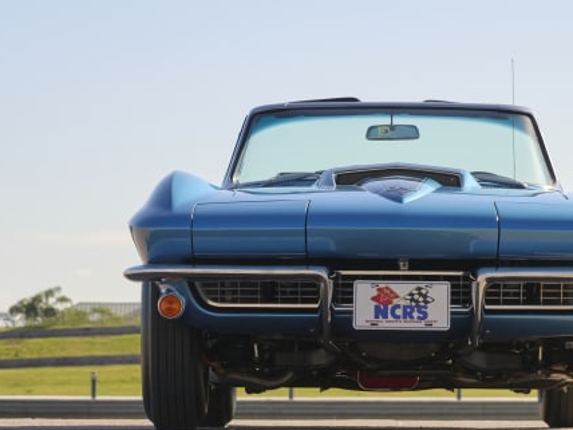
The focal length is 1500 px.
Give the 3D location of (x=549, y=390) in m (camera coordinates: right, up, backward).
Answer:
(1.52, -1.01, -8.55)

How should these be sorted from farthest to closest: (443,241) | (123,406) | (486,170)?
(123,406), (486,170), (443,241)

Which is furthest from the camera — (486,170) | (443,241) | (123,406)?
(123,406)

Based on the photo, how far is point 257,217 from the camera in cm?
636

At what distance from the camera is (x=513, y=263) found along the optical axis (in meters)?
6.31

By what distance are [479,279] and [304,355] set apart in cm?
94

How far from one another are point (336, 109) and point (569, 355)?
219cm

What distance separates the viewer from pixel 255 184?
766 cm

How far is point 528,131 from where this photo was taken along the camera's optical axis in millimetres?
8275

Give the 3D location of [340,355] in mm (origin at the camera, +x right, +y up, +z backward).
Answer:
(238, -618, -6569)

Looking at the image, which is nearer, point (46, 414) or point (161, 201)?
point (161, 201)

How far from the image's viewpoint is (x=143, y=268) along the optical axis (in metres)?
6.47

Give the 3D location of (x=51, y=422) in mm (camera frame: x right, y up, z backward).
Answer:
(-1373, -1216, -8858)

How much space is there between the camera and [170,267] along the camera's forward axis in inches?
252

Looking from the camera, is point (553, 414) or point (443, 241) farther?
point (553, 414)

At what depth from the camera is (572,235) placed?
20.6 feet

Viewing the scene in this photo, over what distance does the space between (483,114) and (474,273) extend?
7.36 ft

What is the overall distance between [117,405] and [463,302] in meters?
25.7

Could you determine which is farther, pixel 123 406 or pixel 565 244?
pixel 123 406

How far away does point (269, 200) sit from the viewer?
655 centimetres

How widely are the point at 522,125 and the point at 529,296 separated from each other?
7.06 ft

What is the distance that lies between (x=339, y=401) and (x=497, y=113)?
23.4 metres

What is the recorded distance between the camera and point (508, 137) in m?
8.20
